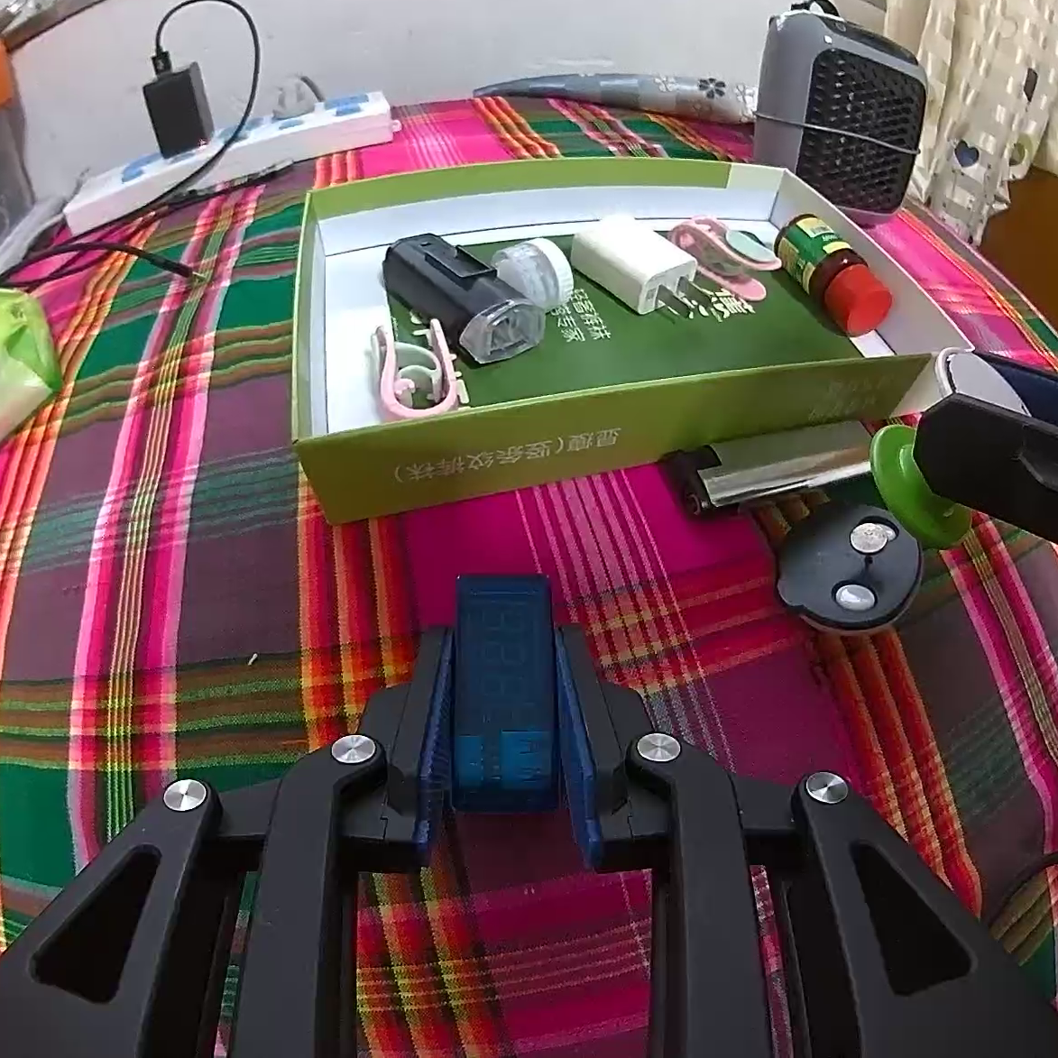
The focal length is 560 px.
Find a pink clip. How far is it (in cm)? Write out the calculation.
Position in the image: (426, 372)
Edge pixels: (379, 372), (453, 364)
Size in pixels = √((453 - 379)² + (372 - 364)²) = 74 px
Real size ≈ 2.2 cm
Depth = focal length · real size / size in pixels = 560 · 2.2 / 74 = 16.6 cm
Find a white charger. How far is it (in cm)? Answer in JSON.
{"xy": [626, 258], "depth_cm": 18.8}
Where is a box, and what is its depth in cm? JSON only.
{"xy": [365, 465], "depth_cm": 12.9}
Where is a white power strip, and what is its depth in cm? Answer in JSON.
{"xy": [345, 124], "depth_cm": 30.4}
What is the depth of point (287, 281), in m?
0.217
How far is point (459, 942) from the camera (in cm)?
9.0
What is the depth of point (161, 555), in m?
0.143
